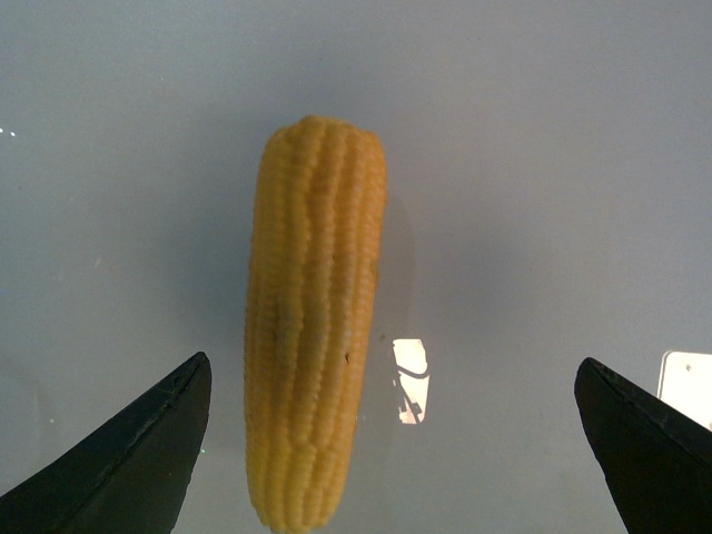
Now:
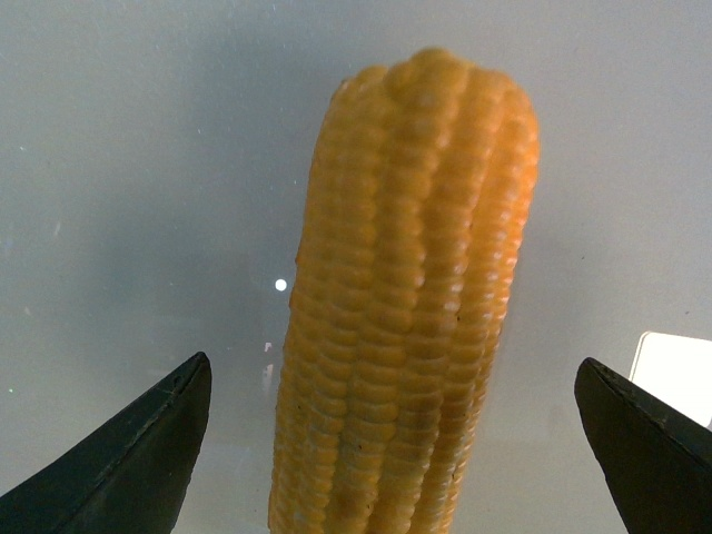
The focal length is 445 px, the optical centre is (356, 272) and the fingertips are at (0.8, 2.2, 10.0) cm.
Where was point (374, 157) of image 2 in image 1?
[281, 174]
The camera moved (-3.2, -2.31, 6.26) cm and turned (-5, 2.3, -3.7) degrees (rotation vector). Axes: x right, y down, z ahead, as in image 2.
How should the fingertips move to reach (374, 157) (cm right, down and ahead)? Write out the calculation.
In image 1: (281, 174)
Lens distortion: small
Corrected for the turn = (281, 174) rotated by (5, -2.3, 3.7) degrees = (268, 126)
Parallax in x = 268 - 374 = -106 px
Pixels from centre = 268 - 356 = -88 px
Depth = (focal length × move right - pixels from centre × move ahead) / parallax = (445 × (-3.2) - (-88) × 6.26) / (-106) = (-1424 - (-550.88)) / (-106) = -873.12 / (-106) = 8.2 cm
Right of the camera = (x - centre x) × depth / focal length = (374 - 356) × 8.2 / 445 = 0.3 cm
Down from the camera = (y - centre y) × depth / focal length = (157 - 272) × 8.2 / 445 = -2.1 cm
Offset = (right, down, depth) - fingertips = (0.3, -2.1, 8.2) - (0.8, 2.2, 10.0) = (-0.5, -4.3, -1.8) cm
Would closing now pinch that exact spot? no
